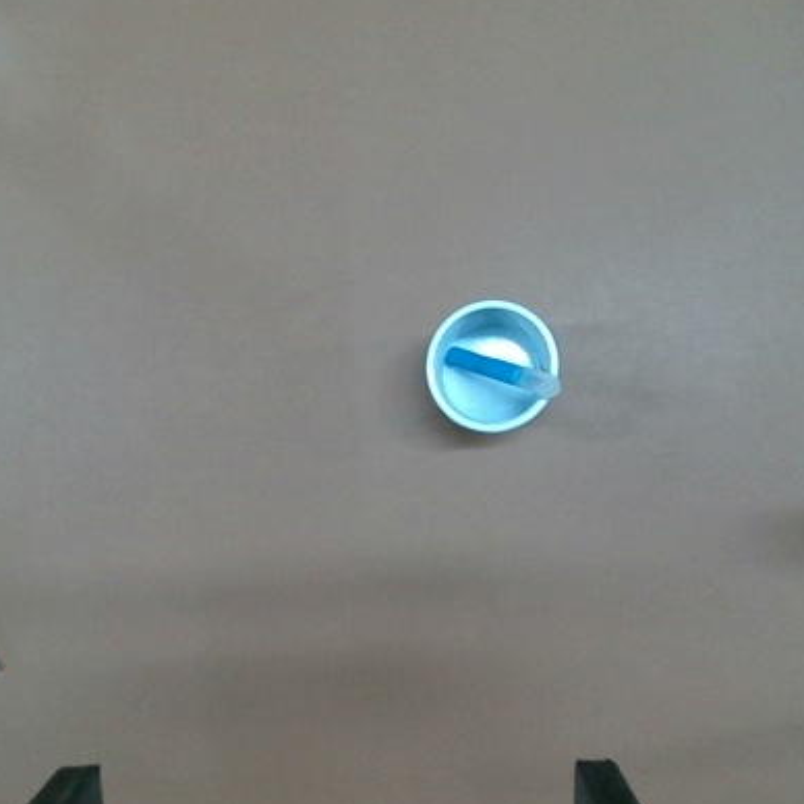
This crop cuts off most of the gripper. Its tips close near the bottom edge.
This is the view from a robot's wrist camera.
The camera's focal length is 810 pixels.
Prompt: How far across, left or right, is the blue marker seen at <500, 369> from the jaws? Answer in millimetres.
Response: Right by 93 millimetres.

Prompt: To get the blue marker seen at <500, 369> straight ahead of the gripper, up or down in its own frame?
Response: Up.

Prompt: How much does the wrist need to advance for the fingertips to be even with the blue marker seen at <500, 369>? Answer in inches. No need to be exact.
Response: Roughly 17 inches.

